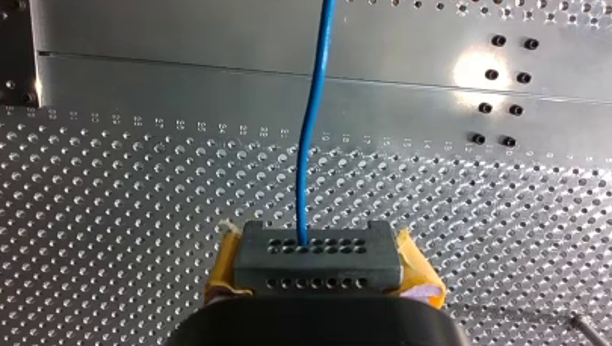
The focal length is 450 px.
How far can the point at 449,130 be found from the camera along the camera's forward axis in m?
0.439

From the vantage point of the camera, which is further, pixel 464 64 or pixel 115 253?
pixel 115 253

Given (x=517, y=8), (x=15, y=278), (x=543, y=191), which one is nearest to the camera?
(x=517, y=8)

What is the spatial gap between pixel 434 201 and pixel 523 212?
3.62 inches

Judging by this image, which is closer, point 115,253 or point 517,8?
point 517,8

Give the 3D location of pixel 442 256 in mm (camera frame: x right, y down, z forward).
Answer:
(143, 88, 477)

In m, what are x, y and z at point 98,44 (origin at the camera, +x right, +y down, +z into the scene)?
(-0.187, -0.116, 0.417)

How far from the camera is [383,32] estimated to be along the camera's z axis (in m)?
0.413

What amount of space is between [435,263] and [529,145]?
150 millimetres

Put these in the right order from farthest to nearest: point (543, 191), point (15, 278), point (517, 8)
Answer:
point (15, 278)
point (543, 191)
point (517, 8)

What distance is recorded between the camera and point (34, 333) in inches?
19.97

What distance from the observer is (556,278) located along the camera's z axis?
1.587ft

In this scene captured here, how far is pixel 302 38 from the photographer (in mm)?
415

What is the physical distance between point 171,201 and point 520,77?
1.165 feet

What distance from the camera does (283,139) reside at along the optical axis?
442 millimetres

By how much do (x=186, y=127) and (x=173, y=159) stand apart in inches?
1.41

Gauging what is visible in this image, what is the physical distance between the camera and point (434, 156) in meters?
0.446

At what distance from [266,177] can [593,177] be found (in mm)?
324

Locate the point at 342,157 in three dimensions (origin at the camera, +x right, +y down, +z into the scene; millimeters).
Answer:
(36, -15, 447)

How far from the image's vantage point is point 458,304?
494 mm

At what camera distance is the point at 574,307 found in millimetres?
494

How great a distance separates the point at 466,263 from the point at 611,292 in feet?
0.537
